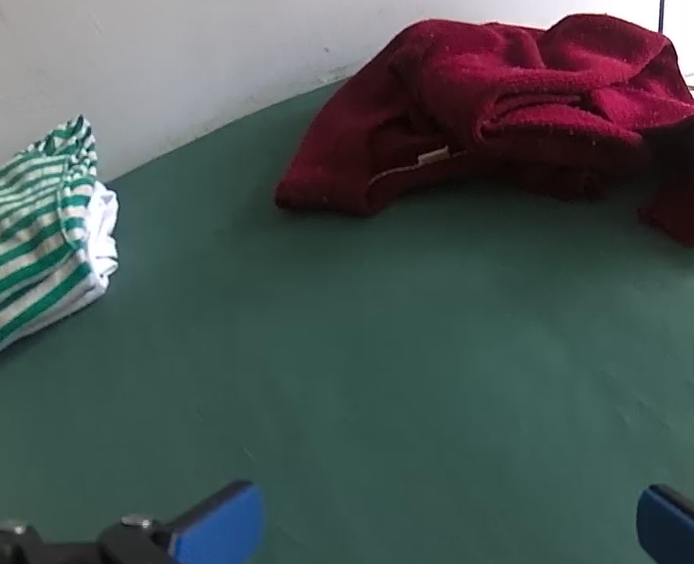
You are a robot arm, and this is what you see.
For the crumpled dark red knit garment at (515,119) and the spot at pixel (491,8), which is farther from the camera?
The spot at pixel (491,8)
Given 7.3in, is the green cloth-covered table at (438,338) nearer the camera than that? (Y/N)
N
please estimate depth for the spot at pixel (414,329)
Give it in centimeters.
30cm
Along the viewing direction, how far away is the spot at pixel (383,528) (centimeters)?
22cm
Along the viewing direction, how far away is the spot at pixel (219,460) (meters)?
0.27m
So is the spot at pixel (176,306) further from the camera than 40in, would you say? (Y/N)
N
